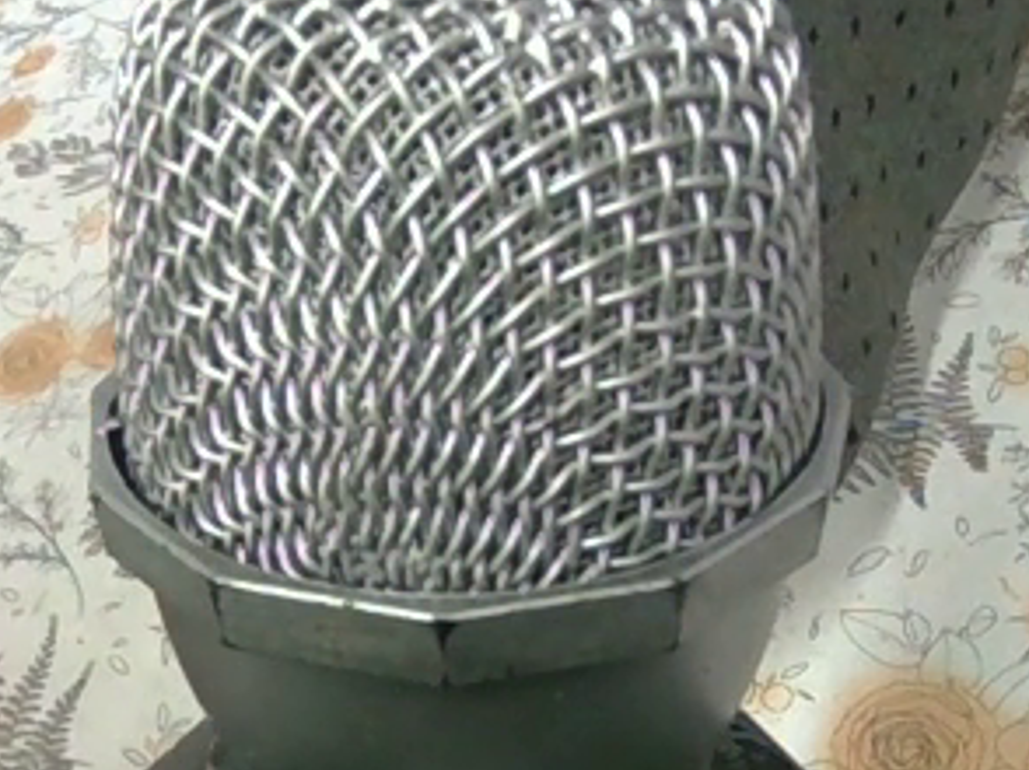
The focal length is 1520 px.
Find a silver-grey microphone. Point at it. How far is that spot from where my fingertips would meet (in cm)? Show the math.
Where the fingertips would meet: pixel (485, 715), depth ≈ 14.9 cm
Silver-grey microphone: pixel (463, 467), depth ≈ 8.6 cm
Ahead = object depth − fingertip depth = 8.6 − 14.9 = -6.3 cm
Right of the fingertips ≈ -0.1 cm
Down from the fingertips ≈ -2.2 cm
Total distance = √(ahead² + right² + down²) = √((-6.3)² + (-0.1)² + (-2.2)²) = 6.7 cm
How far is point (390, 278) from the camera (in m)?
0.083
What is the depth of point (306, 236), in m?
0.083
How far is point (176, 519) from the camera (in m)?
0.093
